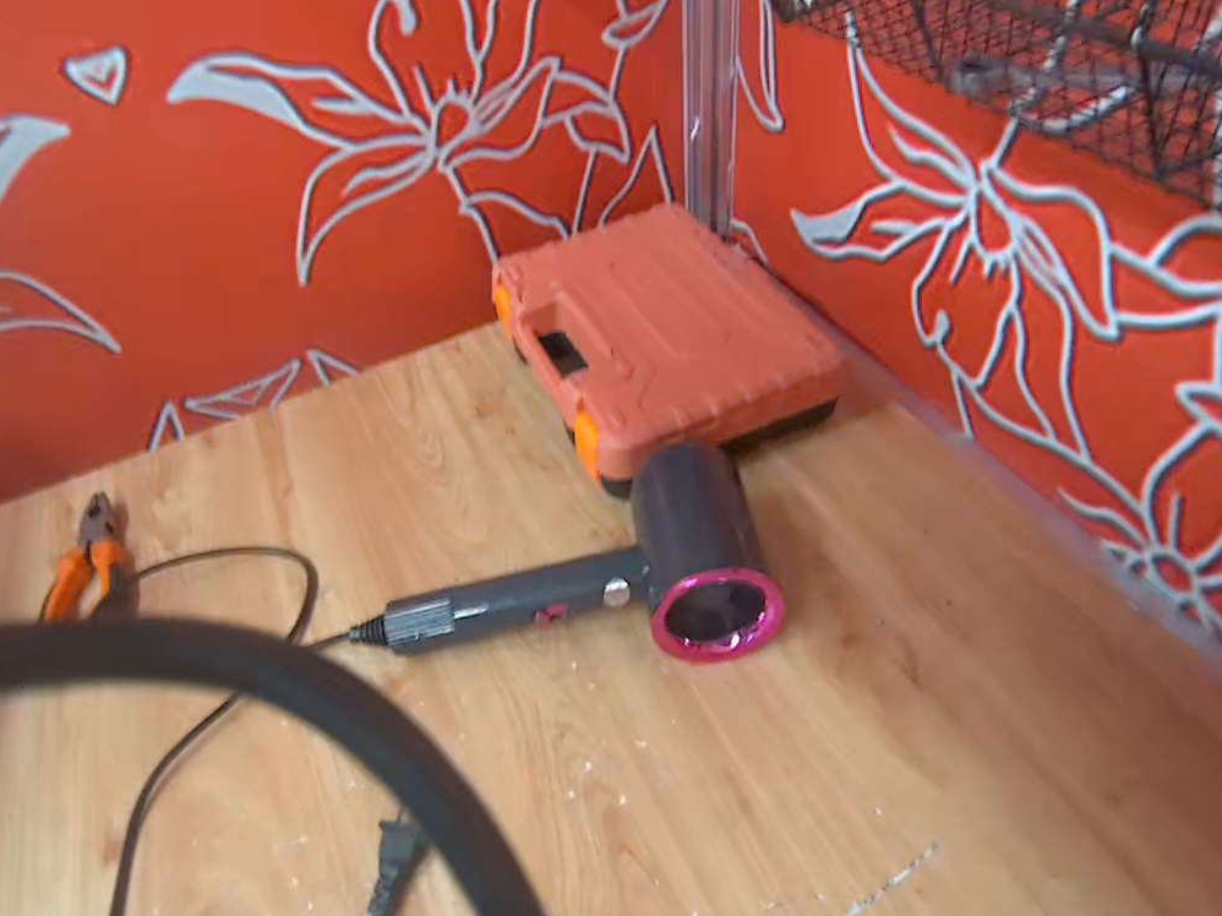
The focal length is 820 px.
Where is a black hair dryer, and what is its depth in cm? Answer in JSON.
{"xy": [689, 566], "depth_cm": 45.5}
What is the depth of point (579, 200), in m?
0.784
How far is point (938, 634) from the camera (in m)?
0.486
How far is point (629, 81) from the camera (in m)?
0.736
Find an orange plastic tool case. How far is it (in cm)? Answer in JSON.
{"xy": [665, 342], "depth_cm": 61.6}
